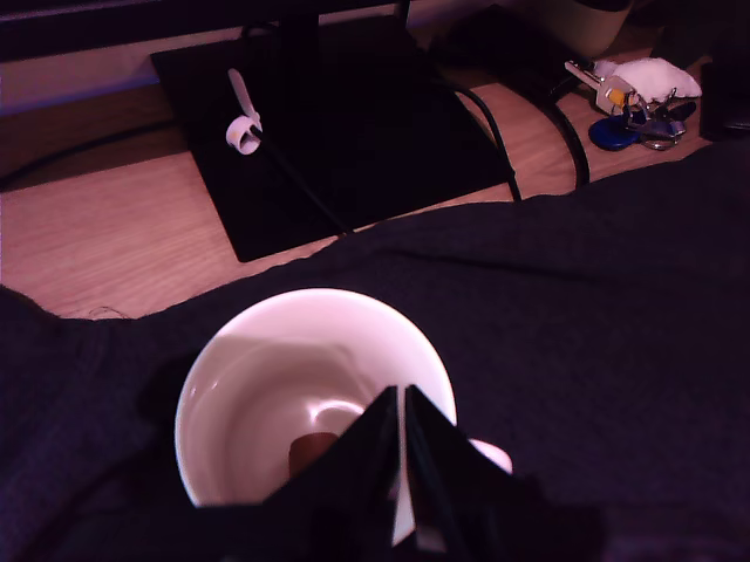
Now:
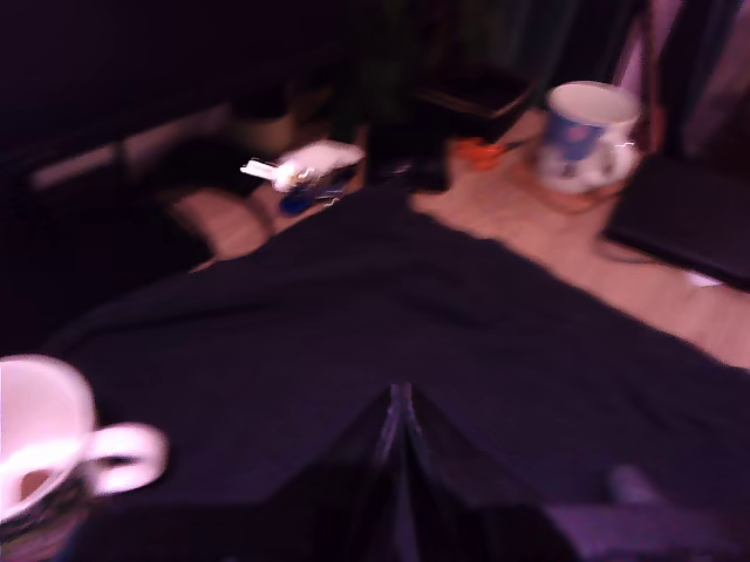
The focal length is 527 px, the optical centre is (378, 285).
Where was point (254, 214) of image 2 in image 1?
[562, 135]
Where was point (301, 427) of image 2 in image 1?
[640, 476]
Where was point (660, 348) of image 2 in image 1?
out of view
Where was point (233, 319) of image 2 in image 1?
[556, 283]
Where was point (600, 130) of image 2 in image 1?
out of view
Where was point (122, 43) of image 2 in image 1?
out of view
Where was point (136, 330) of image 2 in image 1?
[438, 262]
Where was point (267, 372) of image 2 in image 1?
[596, 377]
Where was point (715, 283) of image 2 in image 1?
out of view
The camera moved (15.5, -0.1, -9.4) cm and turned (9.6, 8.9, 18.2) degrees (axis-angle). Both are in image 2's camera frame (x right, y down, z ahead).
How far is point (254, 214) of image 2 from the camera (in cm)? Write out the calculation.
In image 1: (562, 135)
Lens distortion: small
Without the rotation = (562, 135) rotated by (-9.6, -8.9, -18.2) degrees = (432, 196)
Disparity in x = 432 - 254 = 178 px
Pixels from centre = 432 - 378 = 54 px
Depth = (focal length * move right - pixels from centre * move ahead) / disparity = (527 * 15.5 - 54 * (-9.4)) / 178 = (8168.5 - (-507.6)) / 178 = 8676.1 / 178 = 48.7 cm
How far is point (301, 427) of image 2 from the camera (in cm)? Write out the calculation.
In image 1: (640, 476)
Lens distortion: small
Without the rotation = (640, 476) rotated by (-9.6, -8.9, -18.2) degrees = (617, 483)
Disparity in x = 617 - 301 = 316 px
Pixels from centre = 617 - 378 = 239 px
Depth = (focal length * move right - pixels from centre * move ahead) / disparity = (527 * 15.5 - 239 * (-9.4)) / 316 = (8168.5 - (-2246.6)) / 316 = 10415.1 / 316 = 33.0 cm
